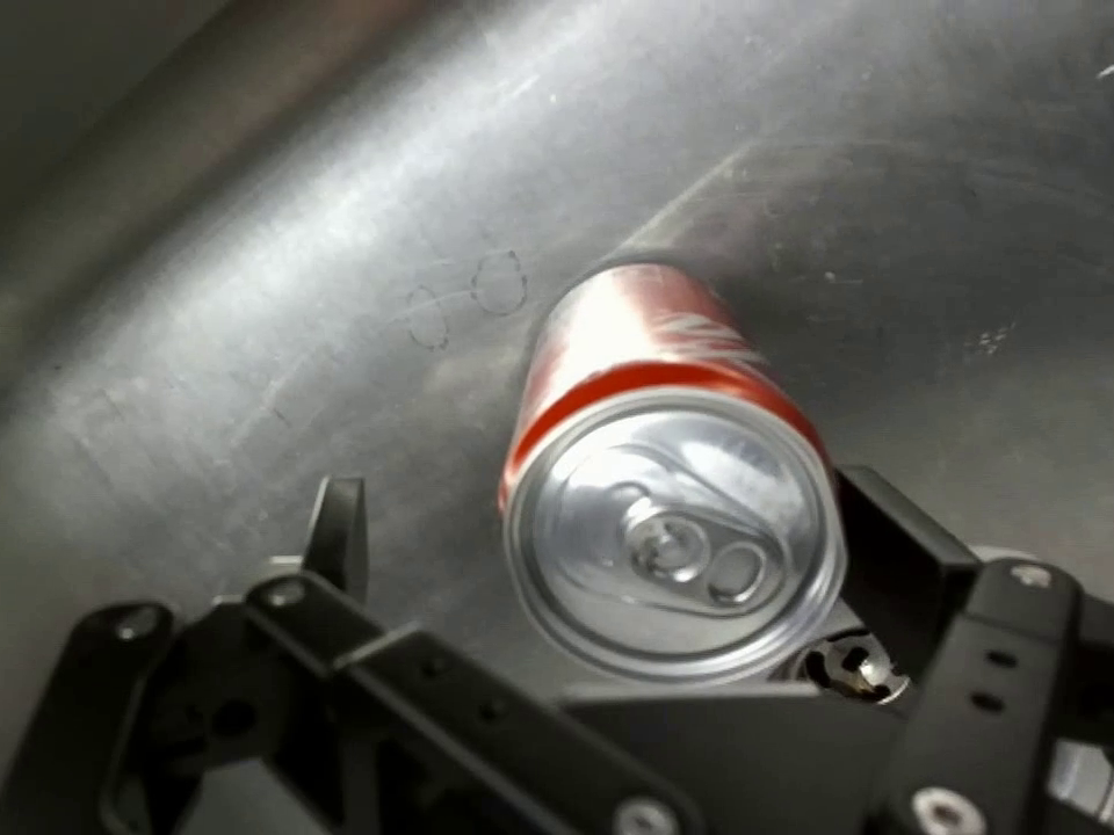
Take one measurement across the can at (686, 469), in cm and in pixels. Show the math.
Actual size: about 4.9 cm
Edges: (500, 504), (820, 445)
Apparent size = sqrt((820 - 500)^2 + (504 - 445)^2) = 325 px
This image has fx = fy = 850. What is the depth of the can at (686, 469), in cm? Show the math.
Depth = focal length * actual size / apparent size = 850 * 4.9 / 325 = 12.8 cm
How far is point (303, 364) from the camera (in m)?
0.241
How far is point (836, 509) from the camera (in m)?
0.130
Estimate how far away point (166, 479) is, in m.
0.256
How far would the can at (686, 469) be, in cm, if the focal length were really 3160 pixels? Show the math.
Depth = focal length * actual size / apparent size = 3160 * 4.9 / 325 = 47.6 cm
